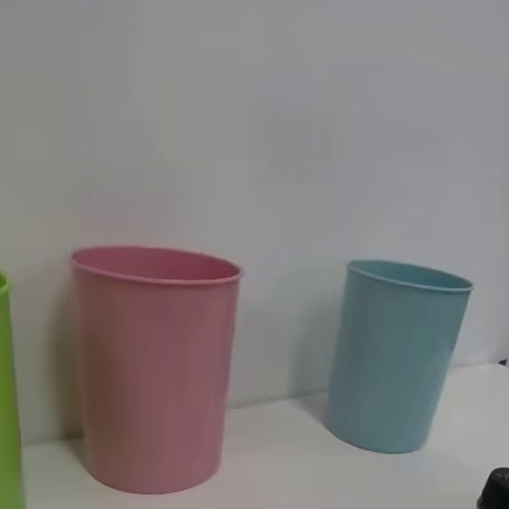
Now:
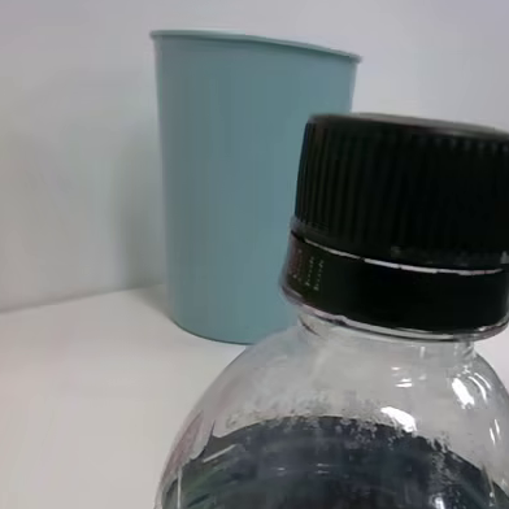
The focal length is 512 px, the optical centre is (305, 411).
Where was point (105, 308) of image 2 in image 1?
[282, 413]
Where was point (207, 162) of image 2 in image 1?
[372, 344]
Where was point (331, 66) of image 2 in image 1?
[456, 299]
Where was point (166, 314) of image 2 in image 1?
[322, 422]
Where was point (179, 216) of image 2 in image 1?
[347, 369]
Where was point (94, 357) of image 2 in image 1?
[286, 452]
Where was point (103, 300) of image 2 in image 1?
[278, 406]
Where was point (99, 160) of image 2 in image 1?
[293, 320]
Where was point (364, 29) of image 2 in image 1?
[472, 228]
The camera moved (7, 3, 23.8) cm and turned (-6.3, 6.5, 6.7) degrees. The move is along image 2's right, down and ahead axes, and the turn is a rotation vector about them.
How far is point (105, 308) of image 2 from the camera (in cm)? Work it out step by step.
Match in image 1: (282, 413)
Lens distortion: small
With the camera's turn undone = (282, 413) rotated by (6.3, -6.5, -6.7) degrees = (220, 362)
Parallax in x = 220 - 105 = 115 px
Pixels from centre = 220 - 305 = -85 px
Depth = (focal length * move right - pixels from centre * move ahead) / parallax = (512 * 7 - (-85) * 23.8) / 115 = (3584 - (-2023)) / 115 = 5607 / 115 = 48.8 cm
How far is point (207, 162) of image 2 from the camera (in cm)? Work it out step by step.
Match in image 1: (372, 344)
Lens distortion: small
With the camera's turn undone = (372, 344) rotated by (6.3, -6.5, -6.7) degrees = (303, 282)
Parallax in y = 282 - 162 = 120 px
Pixels from centre = 282 - 411 = -129 px
Depth = (focal length * move down - pixels from centre * move ahead) / parallax = (512 * 3 - (-129) * 23.8) / 120 = (1536 - (-3070.2)) / 120 = 4606.2 / 120 = 38.4 cm
